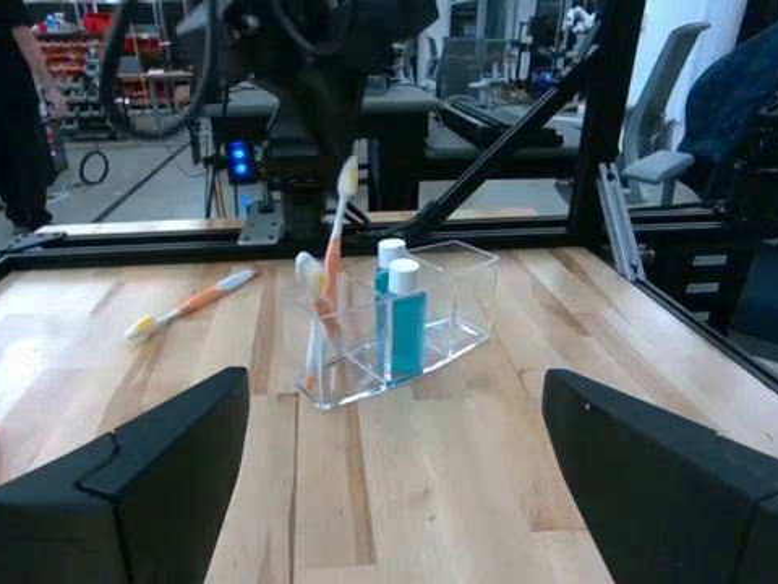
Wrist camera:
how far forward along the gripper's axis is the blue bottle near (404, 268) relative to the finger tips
approximately 282 mm

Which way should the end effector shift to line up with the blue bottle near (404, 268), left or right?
right

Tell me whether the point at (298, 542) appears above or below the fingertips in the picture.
below

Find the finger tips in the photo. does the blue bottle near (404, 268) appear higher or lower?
higher

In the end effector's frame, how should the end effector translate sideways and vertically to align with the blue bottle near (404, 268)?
right: 30 mm, down: 59 mm

